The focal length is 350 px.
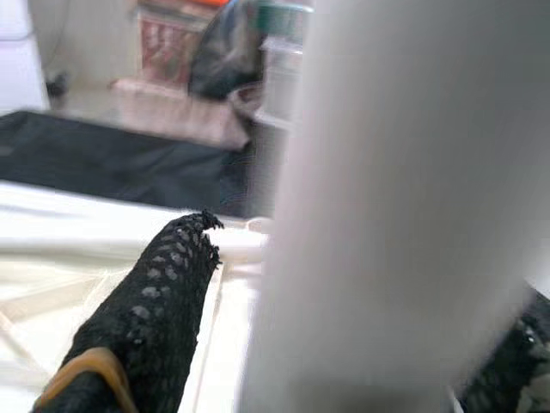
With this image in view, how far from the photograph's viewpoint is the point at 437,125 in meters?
0.043

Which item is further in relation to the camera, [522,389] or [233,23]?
[233,23]

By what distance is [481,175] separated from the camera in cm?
4.4

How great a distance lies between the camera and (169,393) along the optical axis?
2.37 inches

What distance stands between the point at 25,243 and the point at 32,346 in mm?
129

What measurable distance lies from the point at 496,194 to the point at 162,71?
1098mm

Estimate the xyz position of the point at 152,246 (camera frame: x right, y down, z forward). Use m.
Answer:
(-0.028, 0.010, 0.079)

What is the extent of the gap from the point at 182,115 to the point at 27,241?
0.707 metres

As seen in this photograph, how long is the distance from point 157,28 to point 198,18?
126 millimetres

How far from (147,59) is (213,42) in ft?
0.710

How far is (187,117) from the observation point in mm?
1011

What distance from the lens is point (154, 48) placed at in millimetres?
985

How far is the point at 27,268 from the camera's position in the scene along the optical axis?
0.367 metres

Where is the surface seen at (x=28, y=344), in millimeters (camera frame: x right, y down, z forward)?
(-207, 120, 290)

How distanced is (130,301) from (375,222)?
1.69 inches

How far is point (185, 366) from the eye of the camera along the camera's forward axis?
0.065 metres

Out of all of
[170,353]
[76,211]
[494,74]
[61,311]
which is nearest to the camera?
[494,74]

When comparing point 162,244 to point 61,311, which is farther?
point 61,311

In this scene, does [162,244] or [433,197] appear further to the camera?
[162,244]

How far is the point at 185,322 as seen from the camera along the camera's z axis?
6.6 cm

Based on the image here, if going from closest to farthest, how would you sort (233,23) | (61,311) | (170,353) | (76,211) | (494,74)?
(494,74) → (170,353) → (61,311) → (76,211) → (233,23)

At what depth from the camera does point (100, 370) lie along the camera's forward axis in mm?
54

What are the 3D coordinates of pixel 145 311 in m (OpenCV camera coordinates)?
(-0.022, 0.019, 0.059)
